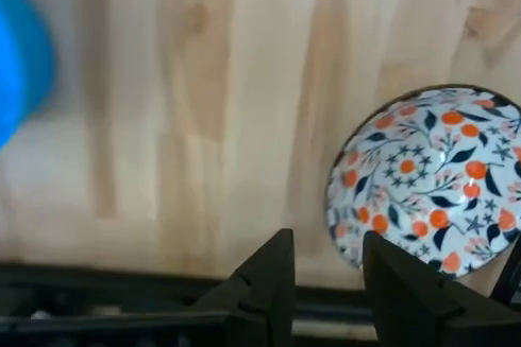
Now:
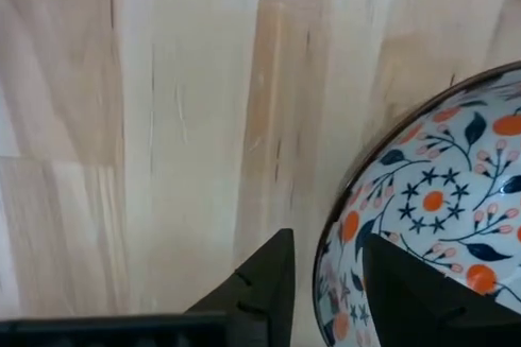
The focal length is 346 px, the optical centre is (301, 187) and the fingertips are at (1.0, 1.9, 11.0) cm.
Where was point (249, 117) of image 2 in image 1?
[299, 110]
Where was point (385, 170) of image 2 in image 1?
[374, 144]
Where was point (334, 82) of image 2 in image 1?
[351, 89]
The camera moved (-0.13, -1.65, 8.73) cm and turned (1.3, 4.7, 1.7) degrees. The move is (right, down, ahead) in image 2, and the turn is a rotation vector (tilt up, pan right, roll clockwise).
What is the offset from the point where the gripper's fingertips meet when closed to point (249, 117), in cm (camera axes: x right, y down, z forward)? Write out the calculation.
In image 1: (299, 110)
Lens distortion: small
With the camera's turn undone = (299, 110) rotated by (-1.3, -4.7, -1.7) degrees = (268, 118)
Parallax in x = 268 - 249 = 19 px
Pixels from centre = 268 - 301 = -33 px
Depth = (focal length × move right - pixels from centre × move ahead) / parallax = (346 × (-0.13) - (-33) × 8.73) / 19 = (-44.98 - (-288.09)) / 19 = 243.11 / 19 = 12.8 cm
Right of the camera = (x - centre x) × depth / focal length = (249 - 301) × 12.8 / 346 = -1.9 cm
Down from the camera = (y - centre y) × depth / focal length = (117 - 187) × 12.8 / 346 = -2.6 cm
From the fingertips = (right, down, depth) - fingertips = (-1.9, -2.6, 12.8) - (1.0, 1.9, 11.0) = (-2.9, -4.5, 1.8) cm
Between the fingers? no
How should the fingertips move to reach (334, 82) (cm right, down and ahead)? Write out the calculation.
In image 1: (351, 89)
Lens distortion: small
With the camera's turn undone = (351, 89) rotated by (-1.3, -4.7, -1.7) degrees = (319, 97)
Parallax in x = 319 - 334 = -15 px
Pixels from centre = 319 - 301 = 18 px
Depth = (focal length × move right - pixels from centre × move ahead) / parallax = (346 × (-0.13) - 18 × 8.73) / (-15) = (-44.98 - 157.14) / (-15) = -202.12 / (-15) = 13.5 cm
Right of the camera = (x - centre x) × depth / focal length = (334 - 301) × 13.5 / 346 = 1.3 cm
Down from the camera = (y - centre y) × depth / focal length = (82 - 187) × 13.5 / 346 = -4.1 cm
From the fingertips = (right, down, depth) - fingertips = (1.3, -4.1, 13.5) - (1.0, 1.9, 11.0) = (0.3, -6.0, 2.5) cm
Between the fingers? no
